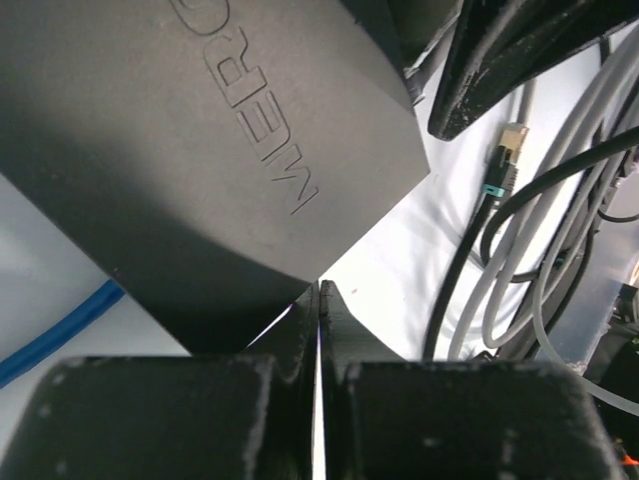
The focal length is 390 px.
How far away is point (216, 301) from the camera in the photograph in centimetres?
10.7

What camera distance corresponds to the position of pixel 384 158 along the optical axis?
0.429 feet

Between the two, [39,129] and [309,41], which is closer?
[39,129]

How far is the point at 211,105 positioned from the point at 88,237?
40 mm

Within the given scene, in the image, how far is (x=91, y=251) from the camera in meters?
0.086

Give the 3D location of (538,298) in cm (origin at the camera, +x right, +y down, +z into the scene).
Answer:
(18.8, 4.8, 33.8)

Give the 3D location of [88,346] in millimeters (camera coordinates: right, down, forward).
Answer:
(-70, 31, 116)

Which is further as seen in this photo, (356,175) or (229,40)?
(356,175)

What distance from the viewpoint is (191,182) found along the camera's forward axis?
9.4 cm

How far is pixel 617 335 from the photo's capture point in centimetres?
77.5

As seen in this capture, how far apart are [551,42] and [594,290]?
1.929ft

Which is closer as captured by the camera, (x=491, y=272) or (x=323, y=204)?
(x=323, y=204)

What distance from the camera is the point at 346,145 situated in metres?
0.119

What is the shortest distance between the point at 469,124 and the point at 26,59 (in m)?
0.125

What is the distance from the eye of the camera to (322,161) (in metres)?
0.115

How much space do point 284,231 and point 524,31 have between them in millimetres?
87

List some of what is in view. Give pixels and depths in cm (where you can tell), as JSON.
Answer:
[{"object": "switch", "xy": [200, 140], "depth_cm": 9.2}, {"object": "blue cable", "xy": [49, 340]}, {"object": "teal boot", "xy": [499, 169], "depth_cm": 23.7}]

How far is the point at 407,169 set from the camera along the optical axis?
0.458 ft
